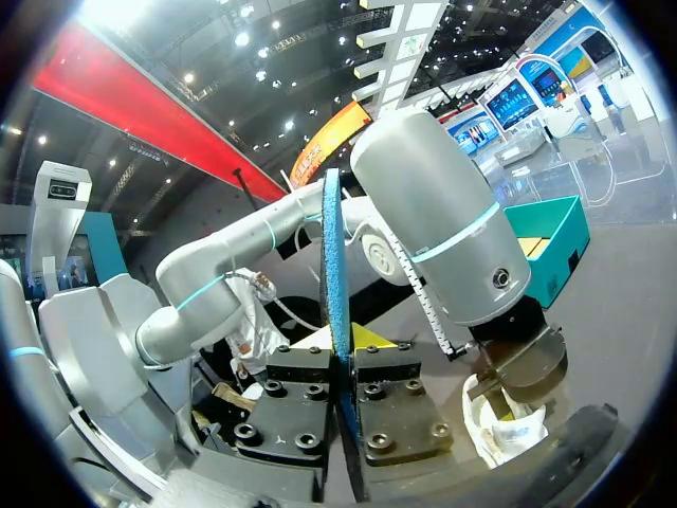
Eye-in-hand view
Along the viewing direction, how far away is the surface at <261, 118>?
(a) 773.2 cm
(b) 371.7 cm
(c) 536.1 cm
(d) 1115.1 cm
c
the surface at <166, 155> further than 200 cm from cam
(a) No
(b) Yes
b
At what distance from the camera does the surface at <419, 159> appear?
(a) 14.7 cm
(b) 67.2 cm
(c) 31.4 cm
a
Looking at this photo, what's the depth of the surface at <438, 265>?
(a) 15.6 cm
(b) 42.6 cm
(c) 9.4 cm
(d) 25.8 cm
a
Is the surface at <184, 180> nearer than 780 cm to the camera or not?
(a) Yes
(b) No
a
